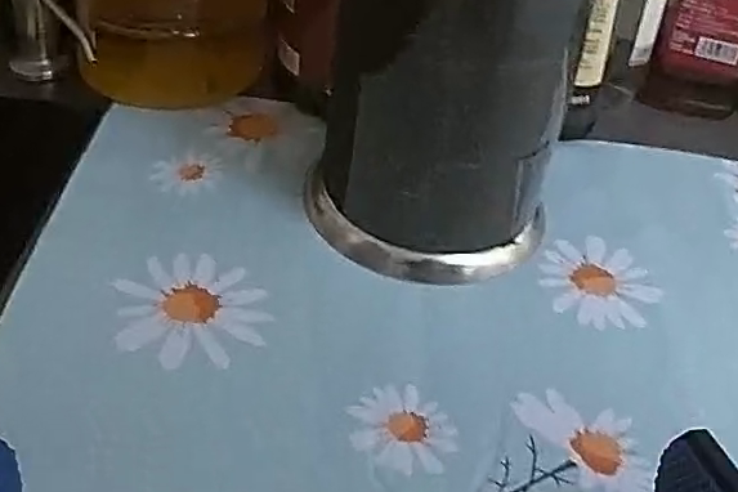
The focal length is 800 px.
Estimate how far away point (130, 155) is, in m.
0.401
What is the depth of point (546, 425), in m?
0.294
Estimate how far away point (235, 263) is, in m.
0.350
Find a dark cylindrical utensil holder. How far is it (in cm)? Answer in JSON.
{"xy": [461, 19], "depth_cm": 27.9}
